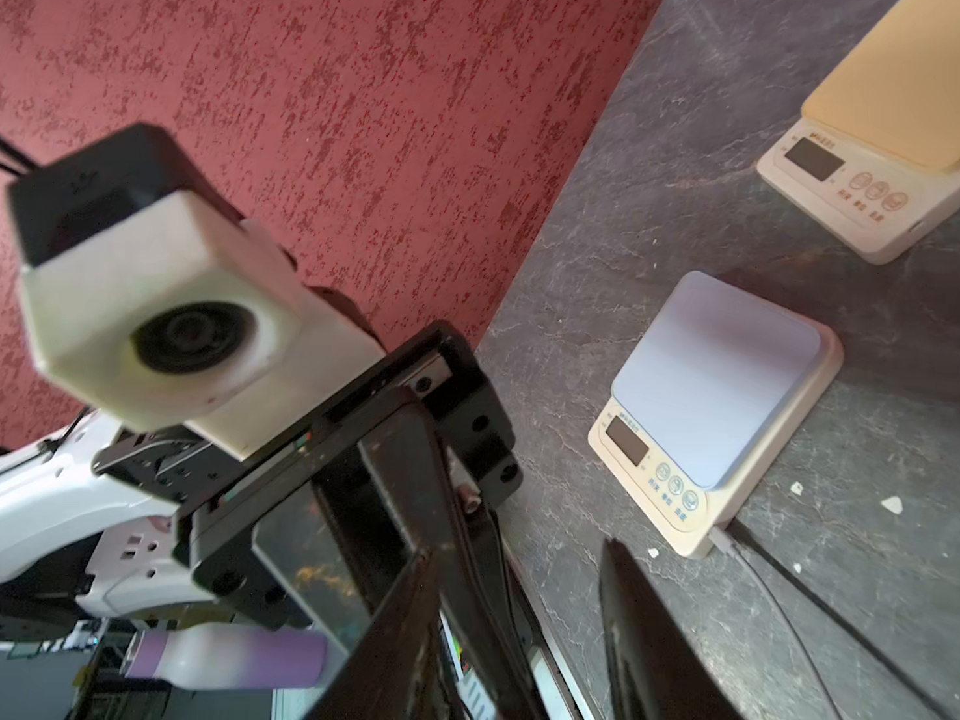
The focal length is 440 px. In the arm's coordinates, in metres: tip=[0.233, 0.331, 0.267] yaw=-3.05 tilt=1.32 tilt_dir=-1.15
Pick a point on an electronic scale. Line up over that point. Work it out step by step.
Electronic scale: at (716, 399)
Spot straight below the gripper: (915, 655)
Offset right in the image ≈ -0.040 m
Offset up in the image ≈ 0.138 m
Image right, in the arm's axes = (cos(yaw), sin(yaw)) = (cos(-3.05), sin(-3.05)) = (-0.996, -0.091)
Image up, in the arm's axes = (-sin(yaw), cos(yaw)) = (0.091, -0.996)
Move = offset right × image right + offset up × image up = -0.040 × (-0.996, -0.091) + 0.138 × (0.091, -0.996) = (0.052, -0.134) m
Goal = tip + move = (0.233, 0.331) + (0.052, -0.134) = (0.285, 0.197) m
Distance to move = √(0.052² + (-0.134)²) = 0.144 m
Lined up to begin with (within 0.02 m)? 0.144 ≥ 0.02, so no
